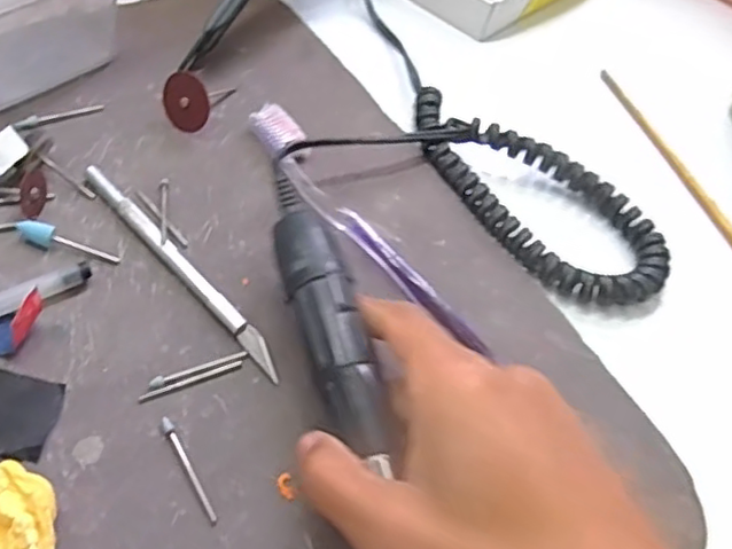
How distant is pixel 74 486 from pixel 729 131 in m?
0.39

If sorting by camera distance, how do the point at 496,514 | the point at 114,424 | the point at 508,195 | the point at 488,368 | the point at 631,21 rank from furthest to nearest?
1. the point at 631,21
2. the point at 508,195
3. the point at 114,424
4. the point at 488,368
5. the point at 496,514

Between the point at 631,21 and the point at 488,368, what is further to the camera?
the point at 631,21

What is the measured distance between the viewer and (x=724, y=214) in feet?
1.32

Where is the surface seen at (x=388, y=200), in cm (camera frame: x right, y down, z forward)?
(0.8, -3.9, 36.7)

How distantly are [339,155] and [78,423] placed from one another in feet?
0.62

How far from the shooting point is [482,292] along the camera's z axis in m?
0.35

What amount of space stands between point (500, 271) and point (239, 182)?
132mm

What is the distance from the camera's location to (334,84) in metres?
0.41

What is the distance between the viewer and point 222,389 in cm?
29.0

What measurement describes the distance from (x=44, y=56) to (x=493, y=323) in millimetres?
259

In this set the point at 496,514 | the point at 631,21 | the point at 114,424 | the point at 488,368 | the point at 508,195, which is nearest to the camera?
the point at 496,514

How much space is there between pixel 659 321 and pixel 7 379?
28.6cm

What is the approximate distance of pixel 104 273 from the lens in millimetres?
306

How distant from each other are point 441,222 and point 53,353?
0.19 metres

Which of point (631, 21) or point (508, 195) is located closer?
point (508, 195)

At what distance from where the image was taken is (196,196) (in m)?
0.34

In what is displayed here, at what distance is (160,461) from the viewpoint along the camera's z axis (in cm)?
26.6

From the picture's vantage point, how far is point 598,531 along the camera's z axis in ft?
0.70

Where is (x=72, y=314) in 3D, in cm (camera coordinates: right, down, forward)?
(-12.6, 1.7, 29.0)

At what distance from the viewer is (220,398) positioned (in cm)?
28.7

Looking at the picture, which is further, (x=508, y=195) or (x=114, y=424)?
(x=508, y=195)

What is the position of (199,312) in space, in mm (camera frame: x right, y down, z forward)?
(-74, 16, 304)
